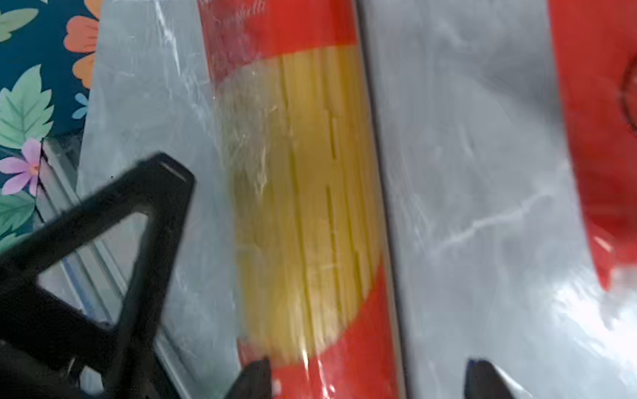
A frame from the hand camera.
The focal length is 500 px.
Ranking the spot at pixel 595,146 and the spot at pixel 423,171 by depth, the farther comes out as the spot at pixel 423,171.
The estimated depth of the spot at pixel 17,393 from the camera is 12.8 cm.
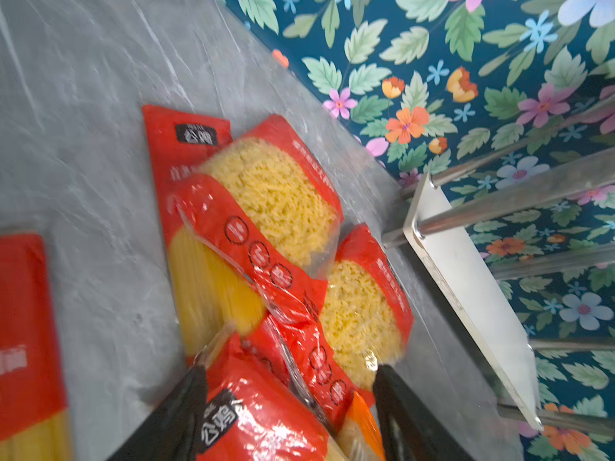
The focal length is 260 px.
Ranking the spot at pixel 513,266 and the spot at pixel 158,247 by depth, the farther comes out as the spot at pixel 513,266.
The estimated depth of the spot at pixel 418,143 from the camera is 55.1 cm.
